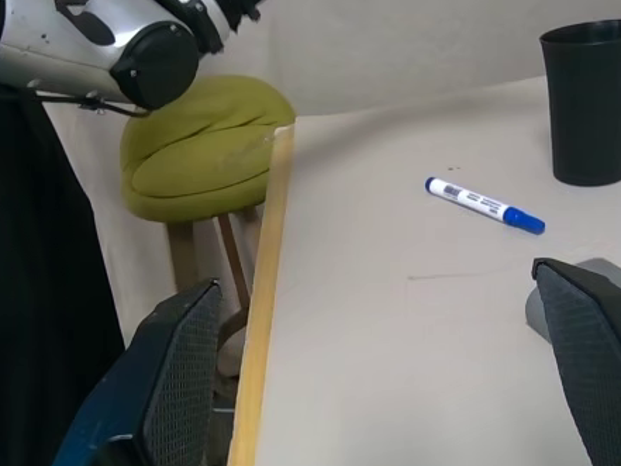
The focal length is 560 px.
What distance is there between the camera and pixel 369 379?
0.31 m

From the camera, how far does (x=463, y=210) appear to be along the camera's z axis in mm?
467

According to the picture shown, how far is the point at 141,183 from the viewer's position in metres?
0.98

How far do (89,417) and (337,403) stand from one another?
22.6 centimetres

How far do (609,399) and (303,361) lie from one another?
255 millimetres

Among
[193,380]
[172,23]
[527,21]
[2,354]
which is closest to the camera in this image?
[193,380]

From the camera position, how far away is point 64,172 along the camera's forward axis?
2.215ft

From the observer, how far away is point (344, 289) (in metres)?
0.40

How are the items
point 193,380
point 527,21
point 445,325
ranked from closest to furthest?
point 193,380 → point 445,325 → point 527,21

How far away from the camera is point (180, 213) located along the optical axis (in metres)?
0.94

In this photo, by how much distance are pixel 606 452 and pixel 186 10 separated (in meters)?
0.43

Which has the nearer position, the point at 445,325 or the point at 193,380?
the point at 193,380

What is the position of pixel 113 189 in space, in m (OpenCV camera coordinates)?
(-0.456, -0.100, 1.314)

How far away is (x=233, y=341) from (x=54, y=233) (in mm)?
786

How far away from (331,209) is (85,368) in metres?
0.40

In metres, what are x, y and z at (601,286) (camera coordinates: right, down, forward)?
(0.056, 0.010, 0.103)

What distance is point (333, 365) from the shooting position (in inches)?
12.74

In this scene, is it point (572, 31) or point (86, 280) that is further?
point (86, 280)

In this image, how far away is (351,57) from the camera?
3.898 ft

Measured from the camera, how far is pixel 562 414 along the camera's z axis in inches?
10.08

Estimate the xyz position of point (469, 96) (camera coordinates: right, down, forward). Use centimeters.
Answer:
(21.7, -18.5, 75.2)

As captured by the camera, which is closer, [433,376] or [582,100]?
[433,376]

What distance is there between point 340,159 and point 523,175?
21.0 centimetres
